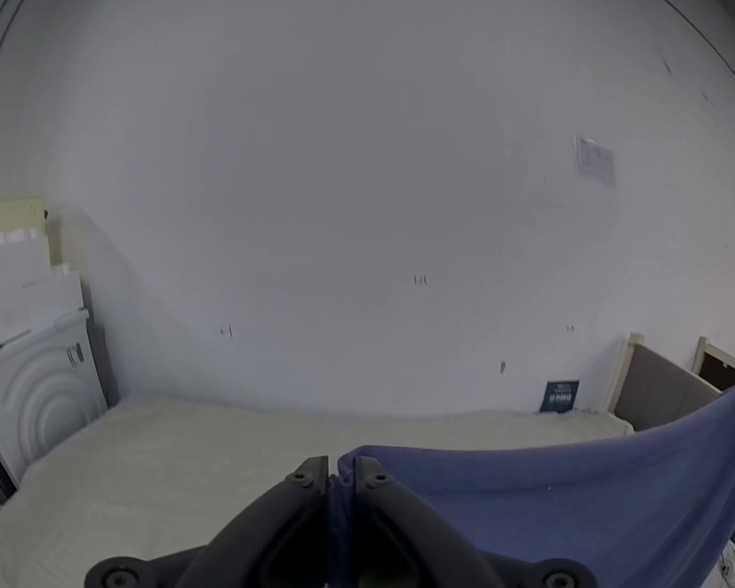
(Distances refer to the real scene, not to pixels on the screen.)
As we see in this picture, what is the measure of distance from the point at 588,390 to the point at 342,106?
143.4 cm

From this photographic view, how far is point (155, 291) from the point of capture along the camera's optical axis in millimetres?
935

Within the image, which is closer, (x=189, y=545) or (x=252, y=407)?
(x=189, y=545)

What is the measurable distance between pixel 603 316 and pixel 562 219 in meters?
0.434

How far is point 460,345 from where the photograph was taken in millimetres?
988

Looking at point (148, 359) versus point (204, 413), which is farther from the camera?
point (148, 359)

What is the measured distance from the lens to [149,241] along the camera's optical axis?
90.1cm

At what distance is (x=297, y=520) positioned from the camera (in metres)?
0.063

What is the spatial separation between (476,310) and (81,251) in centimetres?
159.8

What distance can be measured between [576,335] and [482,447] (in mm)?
587

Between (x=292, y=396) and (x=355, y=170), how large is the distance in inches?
31.14

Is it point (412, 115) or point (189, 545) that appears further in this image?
point (412, 115)

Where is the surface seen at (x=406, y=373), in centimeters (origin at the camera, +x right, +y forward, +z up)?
(13.5, 100.0, -27.0)

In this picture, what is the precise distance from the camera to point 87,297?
92.8cm

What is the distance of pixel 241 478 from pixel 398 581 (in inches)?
29.82

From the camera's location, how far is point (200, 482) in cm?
56.8

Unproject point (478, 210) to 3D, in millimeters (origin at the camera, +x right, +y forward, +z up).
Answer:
(353, 909, 269)

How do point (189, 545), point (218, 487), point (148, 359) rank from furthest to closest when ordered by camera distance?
point (148, 359) > point (218, 487) > point (189, 545)

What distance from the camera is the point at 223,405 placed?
98.5cm

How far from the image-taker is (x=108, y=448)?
577mm

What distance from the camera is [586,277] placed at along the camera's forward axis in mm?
952

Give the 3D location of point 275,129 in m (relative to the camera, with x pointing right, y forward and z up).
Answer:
(-0.277, 0.847, 0.531)

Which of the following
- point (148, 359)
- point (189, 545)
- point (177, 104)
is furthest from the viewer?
point (148, 359)
